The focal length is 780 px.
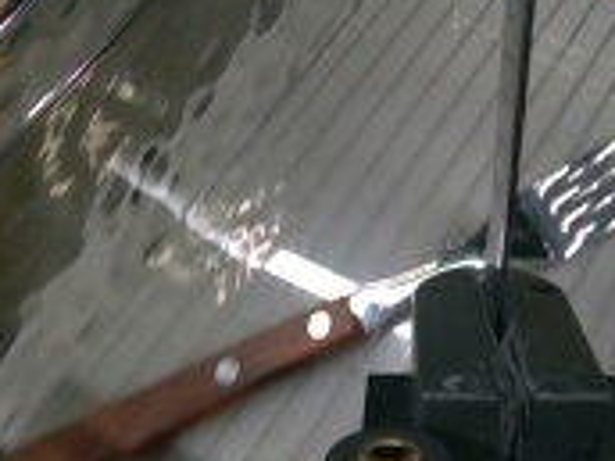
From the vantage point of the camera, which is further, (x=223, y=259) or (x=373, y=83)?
(x=373, y=83)

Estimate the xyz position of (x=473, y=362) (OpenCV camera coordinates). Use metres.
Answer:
(0.019, 0.015, 0.084)

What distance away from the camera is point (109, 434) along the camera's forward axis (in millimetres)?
203

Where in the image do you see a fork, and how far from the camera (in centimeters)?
[362, 316], 21.4 centimeters

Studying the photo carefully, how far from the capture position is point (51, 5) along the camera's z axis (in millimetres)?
190

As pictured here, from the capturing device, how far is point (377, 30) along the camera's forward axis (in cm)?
26.4

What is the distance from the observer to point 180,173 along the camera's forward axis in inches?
8.93

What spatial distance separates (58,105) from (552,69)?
15.3 cm

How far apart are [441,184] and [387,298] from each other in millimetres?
41

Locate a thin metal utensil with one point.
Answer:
[516, 58]

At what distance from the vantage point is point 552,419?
7.5 cm

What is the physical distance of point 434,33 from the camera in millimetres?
261

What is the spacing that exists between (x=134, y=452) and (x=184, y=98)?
93mm

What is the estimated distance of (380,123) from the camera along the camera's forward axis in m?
0.247

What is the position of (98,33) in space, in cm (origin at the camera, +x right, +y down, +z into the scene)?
(-5.2, -5.0, 20.8)

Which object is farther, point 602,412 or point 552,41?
point 552,41

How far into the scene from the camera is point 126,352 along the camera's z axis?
0.225 m

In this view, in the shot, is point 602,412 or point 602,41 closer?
point 602,412

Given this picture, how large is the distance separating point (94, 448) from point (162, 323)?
0.040m
